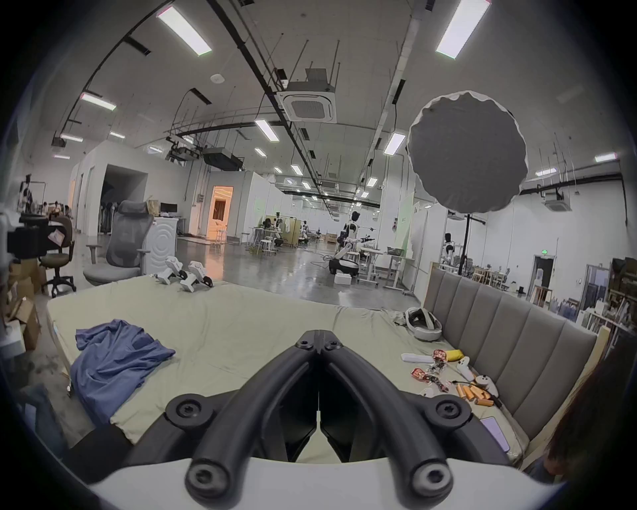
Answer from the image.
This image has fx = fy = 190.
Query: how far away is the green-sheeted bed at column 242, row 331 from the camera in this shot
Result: 0.71 meters
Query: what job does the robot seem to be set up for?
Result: probably tidying up the bed
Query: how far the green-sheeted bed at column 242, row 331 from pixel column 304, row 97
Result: 3.57 meters
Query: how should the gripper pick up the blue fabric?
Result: pinch a raised fold and lift gently
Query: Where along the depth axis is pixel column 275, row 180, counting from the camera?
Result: 7.83 meters
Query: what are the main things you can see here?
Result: a bed, crumpled cloth, office chairs, a round grey panel, assorted small items
